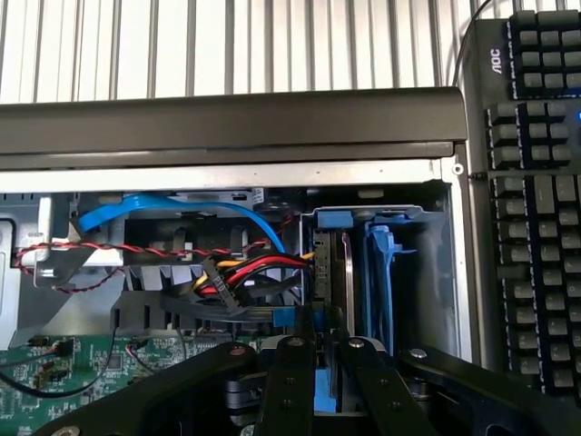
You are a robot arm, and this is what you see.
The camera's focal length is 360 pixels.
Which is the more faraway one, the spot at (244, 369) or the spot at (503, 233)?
The spot at (503, 233).
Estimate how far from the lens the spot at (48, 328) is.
32.5 cm.
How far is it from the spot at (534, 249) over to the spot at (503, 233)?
2.6 cm.
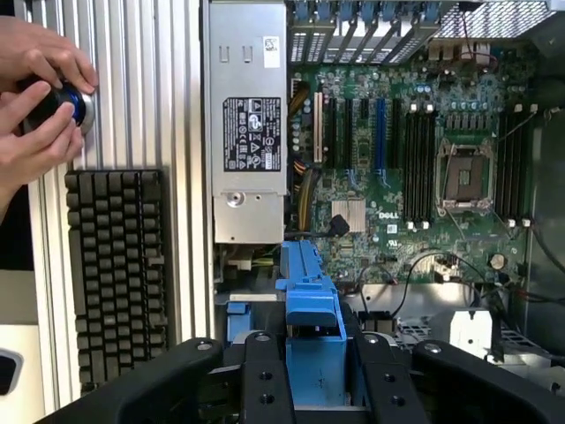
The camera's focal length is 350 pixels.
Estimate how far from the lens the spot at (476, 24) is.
35.7 cm.
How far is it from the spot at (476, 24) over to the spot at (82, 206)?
50.7 cm.
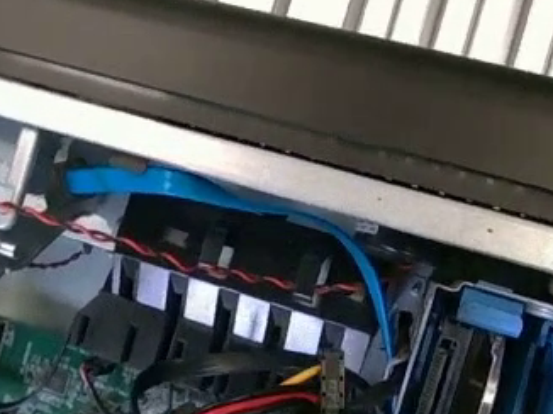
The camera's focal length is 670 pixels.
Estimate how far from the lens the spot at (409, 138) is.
16.9 cm.
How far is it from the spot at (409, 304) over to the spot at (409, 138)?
8.4 cm.
